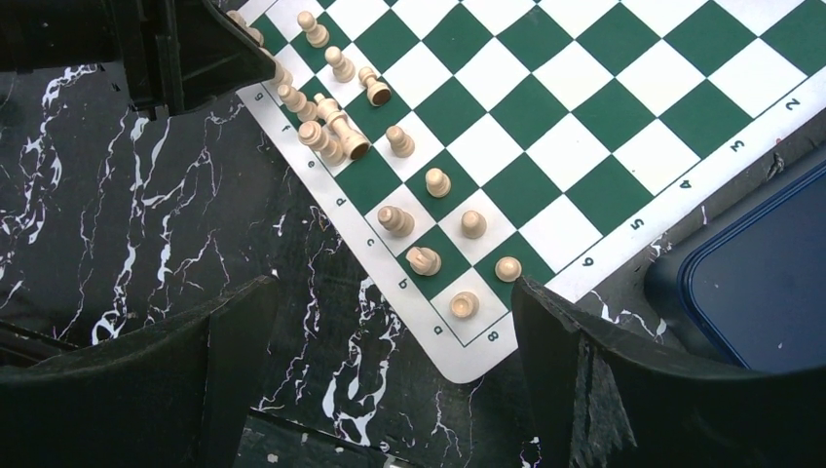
**Question:** Would lining up on the green-and-white checked board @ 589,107 mean heading right?
**Answer:** Yes

**Question:** Would lining up on the dark blue tray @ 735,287 mean heading right?
**Answer:** Yes

**Question:** Would lining up on the pawn @ 342,65 mean heading right?
**Answer:** No

**Question:** Along the approach axis only, how far from the fingertips to the pawn @ 342,65?
**Answer:** 0.203 m

**Question:** By how much should the gripper move forward to bring its tips level with the green-and-white checked board?
**Answer:** 0.152 m

**Question:** What's the depth of the dark blue tray in this frame?
**Answer:** 0.238 m

